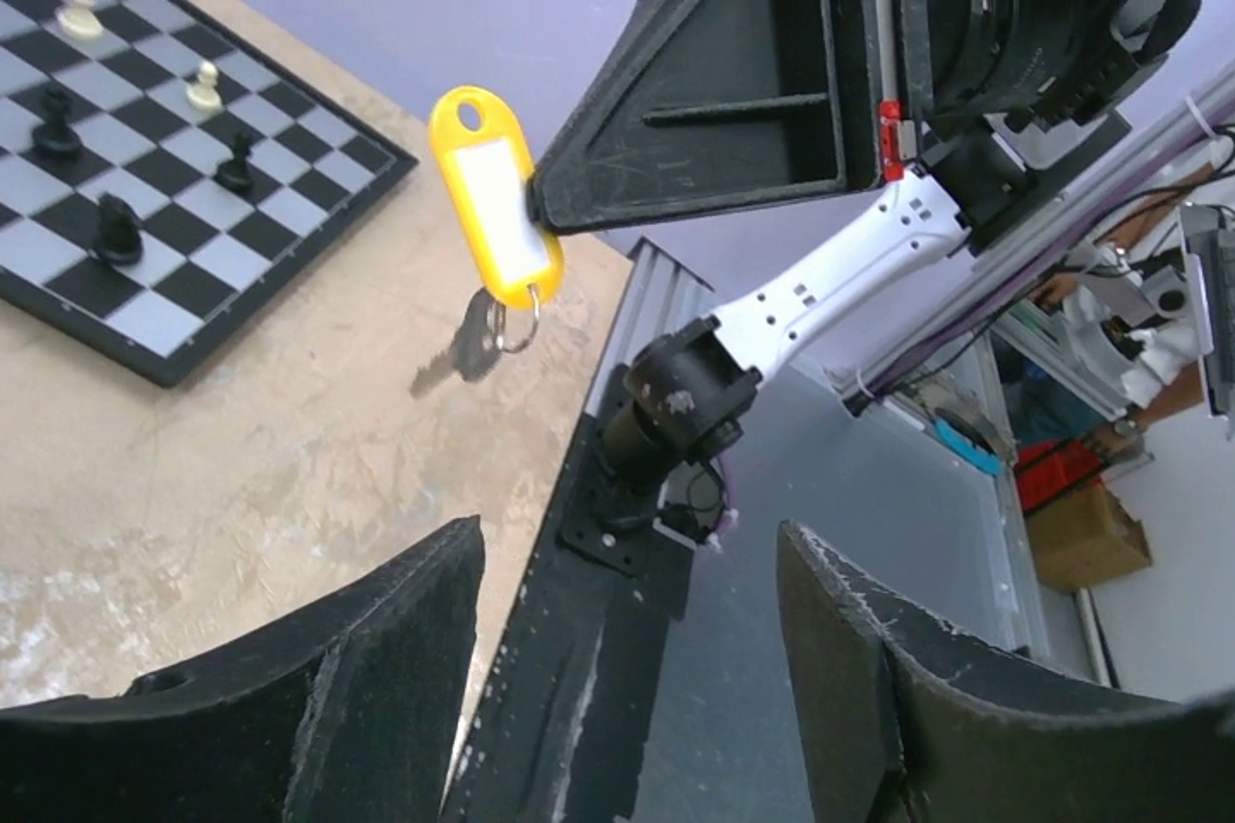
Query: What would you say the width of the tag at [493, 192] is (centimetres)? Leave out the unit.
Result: 1.7
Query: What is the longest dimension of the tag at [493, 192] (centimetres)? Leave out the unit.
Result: 4.8
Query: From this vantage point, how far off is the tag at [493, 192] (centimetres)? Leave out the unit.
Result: 15.9
